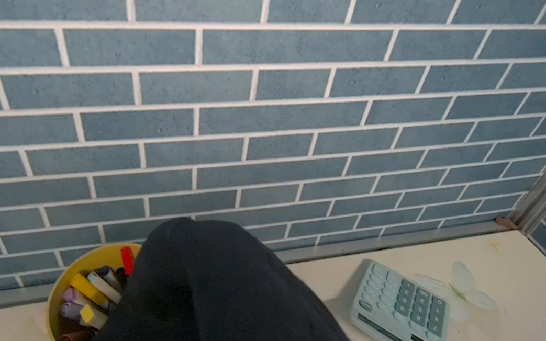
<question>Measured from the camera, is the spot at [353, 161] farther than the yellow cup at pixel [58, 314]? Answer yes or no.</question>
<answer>yes</answer>
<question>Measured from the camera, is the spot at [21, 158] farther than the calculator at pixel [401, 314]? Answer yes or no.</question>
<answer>no</answer>
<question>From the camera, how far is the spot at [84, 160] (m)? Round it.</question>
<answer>0.38 m</answer>
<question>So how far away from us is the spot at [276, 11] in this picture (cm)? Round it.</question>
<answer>34 cm</answer>
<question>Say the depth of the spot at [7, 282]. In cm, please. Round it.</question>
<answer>46 cm</answer>
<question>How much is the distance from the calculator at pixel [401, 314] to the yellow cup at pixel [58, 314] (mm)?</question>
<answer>433 mm</answer>
